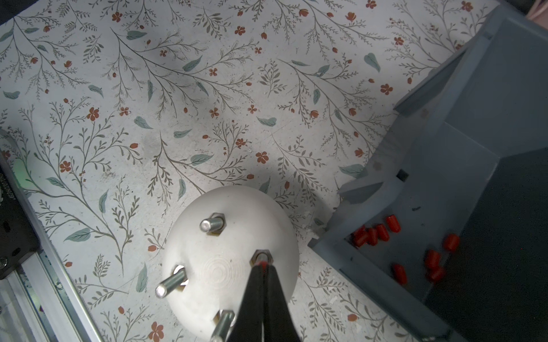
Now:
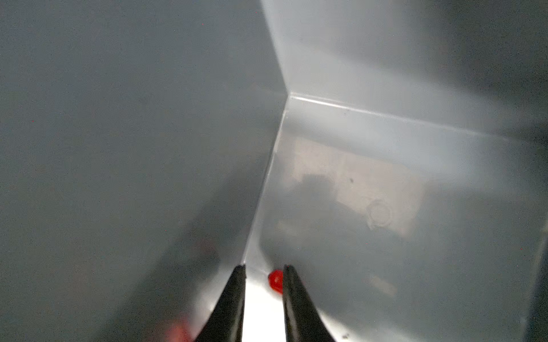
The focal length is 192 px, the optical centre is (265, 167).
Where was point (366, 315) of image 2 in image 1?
[418, 192]
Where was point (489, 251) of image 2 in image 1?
[465, 182]
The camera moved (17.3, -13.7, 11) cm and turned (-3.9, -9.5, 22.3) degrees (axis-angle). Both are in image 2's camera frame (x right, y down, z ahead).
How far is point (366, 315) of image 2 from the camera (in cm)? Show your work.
Same point in image 1: (418, 192)
Lens distortion: small, but non-square pixels can throw off triangulation
Depth by eye: about 9.5 cm
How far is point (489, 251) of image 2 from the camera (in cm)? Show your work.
Same point in image 1: (465, 182)
Lens distortion: small, but non-square pixels can throw off triangulation
Depth by eye: about 8.6 cm
